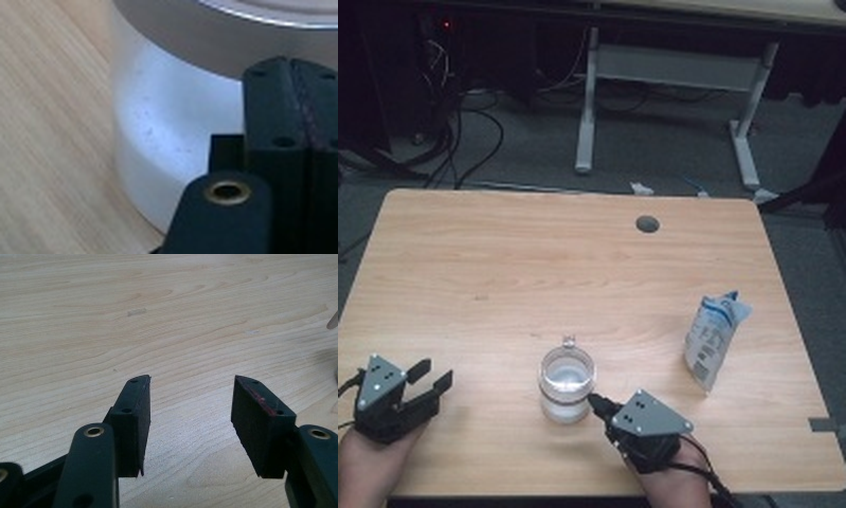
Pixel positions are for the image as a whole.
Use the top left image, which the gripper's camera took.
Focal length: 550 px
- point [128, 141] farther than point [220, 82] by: 42 millimetres
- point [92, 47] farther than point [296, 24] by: 117 millimetres
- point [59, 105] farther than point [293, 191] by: 121 millimetres
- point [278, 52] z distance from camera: 111 millimetres
